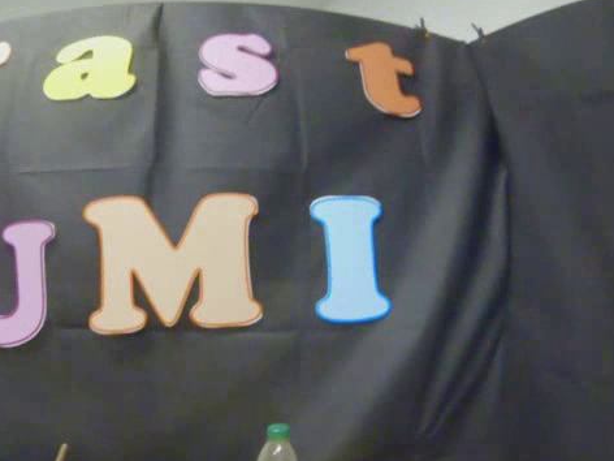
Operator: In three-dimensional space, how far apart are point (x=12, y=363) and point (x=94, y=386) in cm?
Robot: 19.8 cm
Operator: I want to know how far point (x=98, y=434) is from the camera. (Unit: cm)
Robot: 71.3 cm
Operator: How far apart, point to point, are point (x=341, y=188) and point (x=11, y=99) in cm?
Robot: 84.0 cm
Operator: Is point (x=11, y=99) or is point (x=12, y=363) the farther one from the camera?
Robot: point (x=11, y=99)
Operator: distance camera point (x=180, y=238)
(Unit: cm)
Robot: 84.5 cm
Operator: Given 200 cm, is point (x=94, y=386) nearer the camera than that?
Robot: yes
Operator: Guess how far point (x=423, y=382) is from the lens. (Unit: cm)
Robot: 88.1 cm
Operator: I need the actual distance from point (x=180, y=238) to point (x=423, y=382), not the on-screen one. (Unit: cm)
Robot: 63.9 cm
